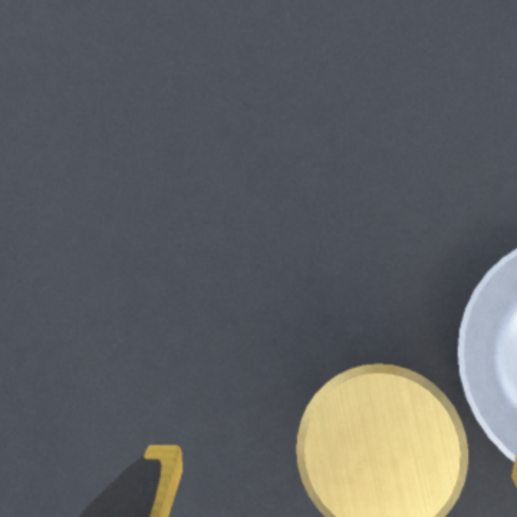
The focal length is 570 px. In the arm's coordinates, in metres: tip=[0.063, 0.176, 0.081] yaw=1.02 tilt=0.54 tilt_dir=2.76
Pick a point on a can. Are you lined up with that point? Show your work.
Can: pixel (382, 445)
Where the gripper would land: (355, 419)
Offset right in the picture ≈ 0.012 m
Offset up in the picture ≈ -0.010 m
Picture right, in the arm's axes = (cos(yaw), sin(yaw)) = (cos(1.02), sin(1.02)) = (0.523, 0.852)
Picture up, in the arm's axes = (-sin(yaw), cos(yaw)) = (-0.852, 0.523)
Move = offset right × picture right + offset up × picture up = 0.012 × (0.523, 0.852) + (-0.010) × (-0.852, 0.523) = (0.015, 0.005) m
New position = tip + move = (0.063, 0.176) + (0.015, 0.005) = (0.078, 0.181) m
Distance to move = √(0.015² + 0.005²) = 0.016 m
Lined up (within 0.02 m)? 0.016 < 0.02, so yes
